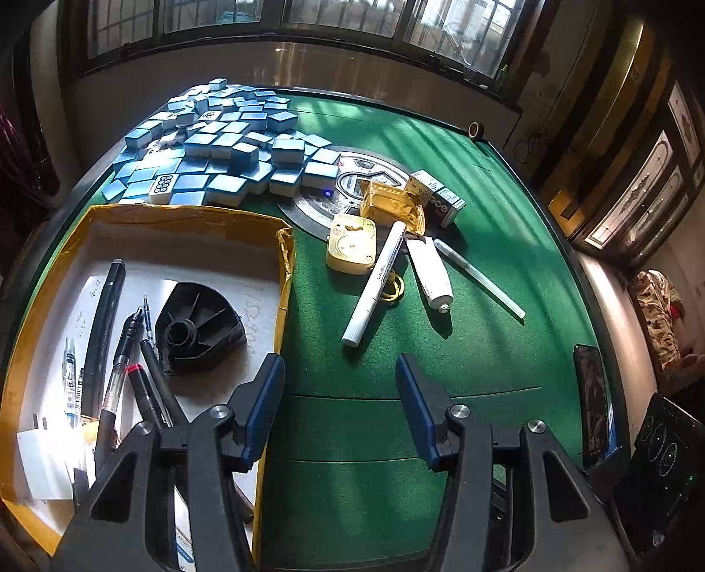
Please identify which of the thin white pen at column 480, row 279 and the white marker at column 375, row 286 is nearest the camera. Format: JSON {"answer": "white marker"}
Please identify which of the small white carton at column 435, row 198 and the white tube at column 429, row 274 is nearest the camera. Format: JSON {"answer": "white tube"}
Please identify which of the yellow case at column 352, row 244 and the box at column 287, row 263 is nearest the camera. Format: JSON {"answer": "box"}
How far is the yellow case at column 352, row 244 from the white tube at column 429, row 274? Measure in mm. Format: JSON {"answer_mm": 80}
Determine the distance from the white marker at column 375, row 286 to the gold packet at column 391, row 206. Measure in mm. Format: JSON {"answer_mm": 107}
